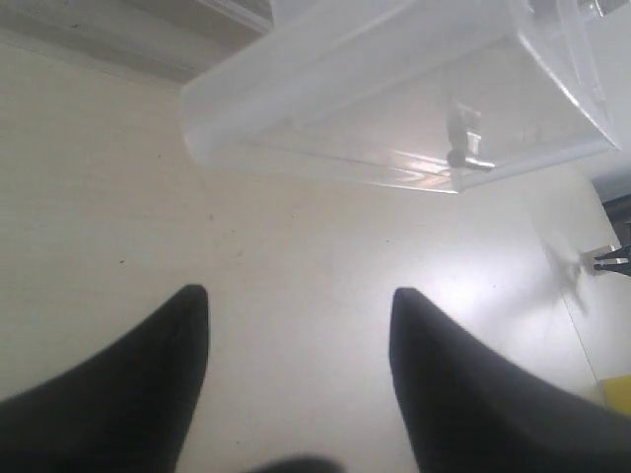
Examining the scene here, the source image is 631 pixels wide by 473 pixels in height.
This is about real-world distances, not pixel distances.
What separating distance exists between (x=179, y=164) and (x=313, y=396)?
6.60 inches

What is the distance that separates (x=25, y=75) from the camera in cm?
24.5

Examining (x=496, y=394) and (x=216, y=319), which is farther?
(x=216, y=319)

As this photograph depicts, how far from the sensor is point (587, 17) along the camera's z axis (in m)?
0.355

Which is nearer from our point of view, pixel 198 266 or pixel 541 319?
pixel 198 266

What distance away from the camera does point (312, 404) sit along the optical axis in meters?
0.304

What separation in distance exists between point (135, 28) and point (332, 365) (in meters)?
0.244

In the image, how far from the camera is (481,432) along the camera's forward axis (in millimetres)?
70

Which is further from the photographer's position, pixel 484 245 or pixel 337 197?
pixel 484 245

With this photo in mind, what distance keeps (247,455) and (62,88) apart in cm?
21.6

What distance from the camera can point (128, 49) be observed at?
292 mm

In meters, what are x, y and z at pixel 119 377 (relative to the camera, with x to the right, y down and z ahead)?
(-0.029, 0.024, 0.073)

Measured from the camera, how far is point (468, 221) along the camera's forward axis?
650 mm

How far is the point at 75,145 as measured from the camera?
0.251 metres

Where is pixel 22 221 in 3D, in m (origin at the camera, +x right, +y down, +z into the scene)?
(-0.129, 0.003, 0.217)

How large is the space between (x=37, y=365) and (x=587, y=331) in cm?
93.8

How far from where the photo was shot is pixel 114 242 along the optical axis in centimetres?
24.6

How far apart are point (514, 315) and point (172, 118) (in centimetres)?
51.6

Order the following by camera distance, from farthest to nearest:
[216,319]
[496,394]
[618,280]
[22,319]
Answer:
[618,280]
[216,319]
[22,319]
[496,394]

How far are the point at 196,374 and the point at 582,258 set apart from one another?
1208 millimetres

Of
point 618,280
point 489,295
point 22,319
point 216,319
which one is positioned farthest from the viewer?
point 618,280

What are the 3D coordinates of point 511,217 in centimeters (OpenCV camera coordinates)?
(32.9, 0.4, 81.1)

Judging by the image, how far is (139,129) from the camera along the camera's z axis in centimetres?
28.7
